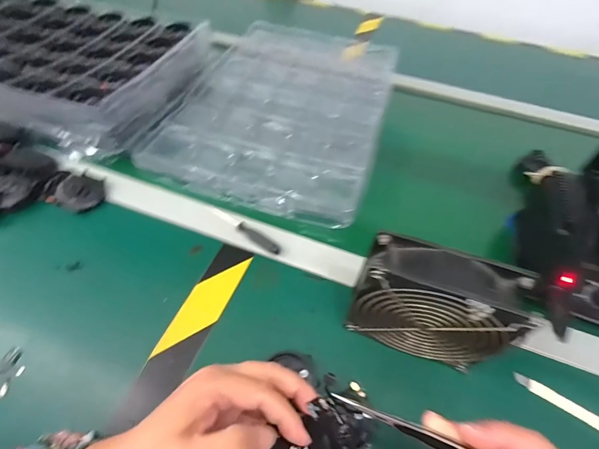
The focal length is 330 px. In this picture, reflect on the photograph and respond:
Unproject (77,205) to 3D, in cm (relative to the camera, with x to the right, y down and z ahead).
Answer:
(-26.8, -2.2, 39.2)

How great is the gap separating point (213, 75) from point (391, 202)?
0.420m

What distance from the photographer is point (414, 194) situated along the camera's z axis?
2.150ft

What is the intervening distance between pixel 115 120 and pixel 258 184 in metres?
0.206

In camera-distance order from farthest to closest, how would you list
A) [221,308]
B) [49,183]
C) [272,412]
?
[49,183] > [221,308] > [272,412]

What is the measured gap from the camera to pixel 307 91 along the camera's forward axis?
573 millimetres

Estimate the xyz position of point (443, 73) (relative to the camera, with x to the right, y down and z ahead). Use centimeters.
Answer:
(38.4, -40.1, 86.6)

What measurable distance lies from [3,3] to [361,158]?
29.49 inches

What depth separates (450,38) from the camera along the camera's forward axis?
819mm

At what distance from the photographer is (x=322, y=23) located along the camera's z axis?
0.921 meters

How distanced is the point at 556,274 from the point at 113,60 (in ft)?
2.142

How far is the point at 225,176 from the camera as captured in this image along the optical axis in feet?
1.395

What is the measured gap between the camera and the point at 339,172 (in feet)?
1.447

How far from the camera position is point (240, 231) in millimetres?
386

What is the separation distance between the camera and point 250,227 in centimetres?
38.4

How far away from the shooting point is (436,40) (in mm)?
830

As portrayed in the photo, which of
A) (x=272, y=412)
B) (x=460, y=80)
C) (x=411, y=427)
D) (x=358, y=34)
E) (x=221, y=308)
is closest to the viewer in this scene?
(x=411, y=427)

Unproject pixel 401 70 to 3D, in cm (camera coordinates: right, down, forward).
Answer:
(27.2, -41.2, 86.9)

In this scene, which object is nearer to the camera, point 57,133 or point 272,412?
point 272,412

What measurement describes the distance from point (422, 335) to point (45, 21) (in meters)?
0.821

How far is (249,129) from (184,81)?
0.163 m

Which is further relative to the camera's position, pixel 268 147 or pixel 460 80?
pixel 460 80

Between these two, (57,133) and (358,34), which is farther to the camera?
(358,34)
